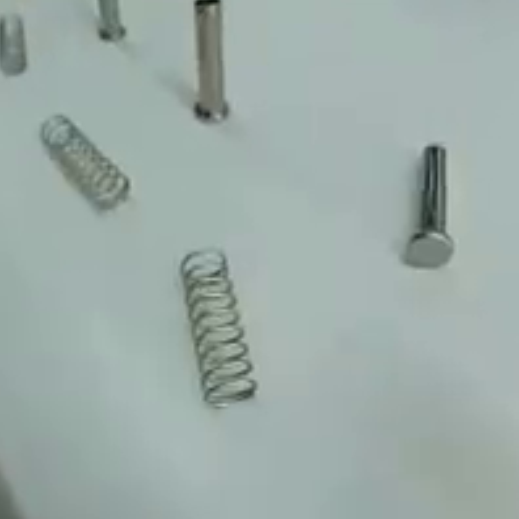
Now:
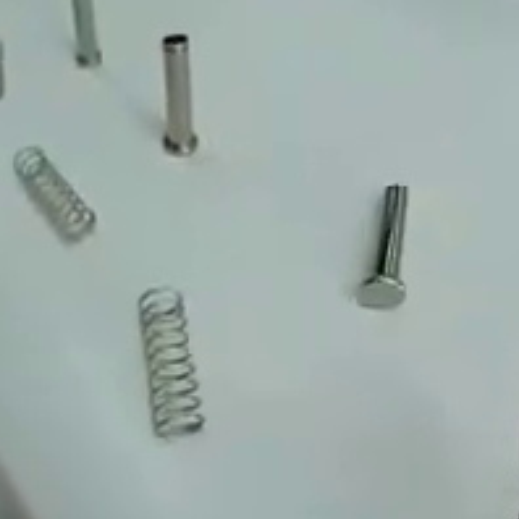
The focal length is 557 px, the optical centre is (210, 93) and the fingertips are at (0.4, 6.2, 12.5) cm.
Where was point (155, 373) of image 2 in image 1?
[202, 338]
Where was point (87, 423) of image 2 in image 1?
[127, 394]
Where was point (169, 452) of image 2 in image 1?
[212, 423]
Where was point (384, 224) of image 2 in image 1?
[426, 183]
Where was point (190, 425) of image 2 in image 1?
[242, 392]
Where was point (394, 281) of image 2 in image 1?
[442, 237]
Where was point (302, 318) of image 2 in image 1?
[347, 278]
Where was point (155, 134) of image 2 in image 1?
[186, 103]
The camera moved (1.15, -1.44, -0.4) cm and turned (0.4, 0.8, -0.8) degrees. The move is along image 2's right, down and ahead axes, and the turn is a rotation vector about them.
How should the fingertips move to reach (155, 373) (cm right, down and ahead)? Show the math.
Same point in image 1: (202, 338)
Lens distortion: too large to triangulate
Depth ≈ 16.8 cm
Right of the camera ≈ -1.8 cm
Down from the camera ≈ 9.3 cm
Offset = (right, down, depth) − fingertips = (-1.8, 9.3, 16.8) − (0.4, 6.2, 12.5) = (-2.2, 3.1, 4.3) cm
Between the fingers? no
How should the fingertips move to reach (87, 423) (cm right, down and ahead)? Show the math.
Same point in image 1: (127, 394)
Lens distortion: too large to triangulate
Depth ≈ 15.1 cm
Right of the camera ≈ -3.9 cm
Down from the camera ≈ 10.4 cm
Offset = (right, down, depth) − fingertips = (-3.9, 10.4, 15.1) − (0.4, 6.2, 12.5) = (-4.3, 4.2, 2.6) cm
Between the fingers? no
